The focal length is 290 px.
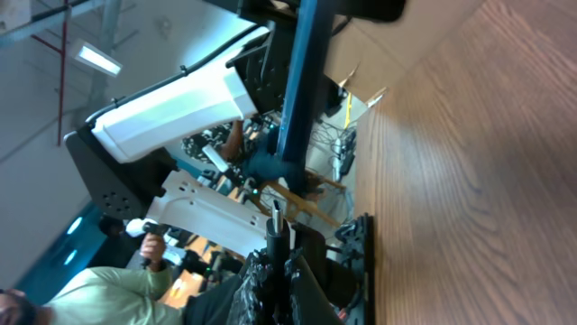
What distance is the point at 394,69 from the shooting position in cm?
80.2

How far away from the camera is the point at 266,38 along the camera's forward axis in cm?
26.7

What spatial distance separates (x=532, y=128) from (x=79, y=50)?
480.2cm

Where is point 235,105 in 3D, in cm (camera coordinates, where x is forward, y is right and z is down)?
(27.9, -4.8, -5.4)

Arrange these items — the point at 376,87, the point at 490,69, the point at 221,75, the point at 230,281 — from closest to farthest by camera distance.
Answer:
the point at 221,75, the point at 490,69, the point at 376,87, the point at 230,281

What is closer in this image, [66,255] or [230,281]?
[230,281]

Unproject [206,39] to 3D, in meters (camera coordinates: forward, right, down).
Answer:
(4.261, -1.168, -1.787)

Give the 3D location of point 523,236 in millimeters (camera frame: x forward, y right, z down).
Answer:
(329, 270, 85)

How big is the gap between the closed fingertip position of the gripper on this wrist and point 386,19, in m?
0.125

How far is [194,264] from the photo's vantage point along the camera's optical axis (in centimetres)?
143.0

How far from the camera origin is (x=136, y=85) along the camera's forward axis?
15.270ft

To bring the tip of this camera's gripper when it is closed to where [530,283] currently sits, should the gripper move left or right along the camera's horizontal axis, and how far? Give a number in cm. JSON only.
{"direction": "right", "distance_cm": 25.3}

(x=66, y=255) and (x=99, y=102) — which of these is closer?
(x=66, y=255)

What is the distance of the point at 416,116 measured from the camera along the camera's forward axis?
25.79 inches

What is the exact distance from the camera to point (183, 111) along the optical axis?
0.965ft

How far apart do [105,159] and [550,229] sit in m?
0.492

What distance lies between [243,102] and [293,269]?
0.216m

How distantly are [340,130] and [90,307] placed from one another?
2.664 meters

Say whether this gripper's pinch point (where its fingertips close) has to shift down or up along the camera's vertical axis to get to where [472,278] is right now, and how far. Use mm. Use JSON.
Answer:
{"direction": "down", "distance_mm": 107}

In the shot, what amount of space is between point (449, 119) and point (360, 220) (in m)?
0.256

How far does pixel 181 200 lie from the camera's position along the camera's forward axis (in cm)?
37.2

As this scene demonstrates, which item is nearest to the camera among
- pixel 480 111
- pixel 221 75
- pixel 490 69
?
pixel 221 75

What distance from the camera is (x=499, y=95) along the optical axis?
1.560 feet

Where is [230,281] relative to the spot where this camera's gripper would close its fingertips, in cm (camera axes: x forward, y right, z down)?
(118.1, -24.3, 48.9)

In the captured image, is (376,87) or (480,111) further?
(376,87)

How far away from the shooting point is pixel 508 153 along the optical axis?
0.403 meters

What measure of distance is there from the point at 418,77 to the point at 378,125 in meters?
0.154
